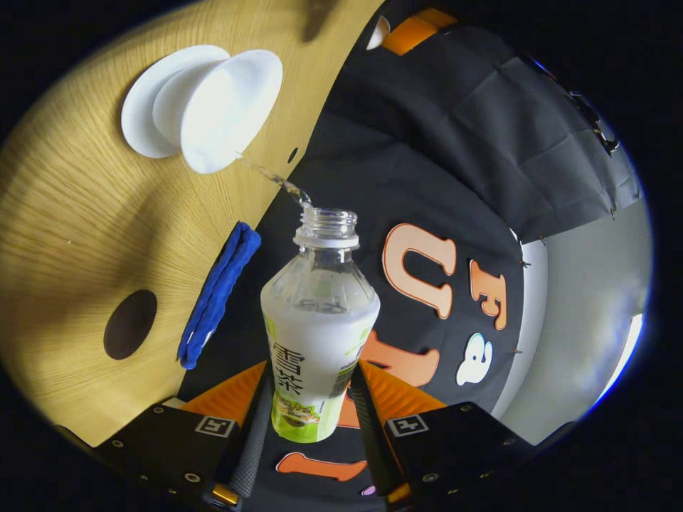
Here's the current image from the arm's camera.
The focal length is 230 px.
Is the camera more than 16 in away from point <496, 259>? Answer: yes
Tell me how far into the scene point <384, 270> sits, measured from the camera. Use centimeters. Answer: 62.2 cm
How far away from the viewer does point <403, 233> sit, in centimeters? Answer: 68.6 cm
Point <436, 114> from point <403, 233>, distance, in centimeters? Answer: 49.0 cm
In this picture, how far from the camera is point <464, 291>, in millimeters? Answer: 722 mm
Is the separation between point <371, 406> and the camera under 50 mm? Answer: no
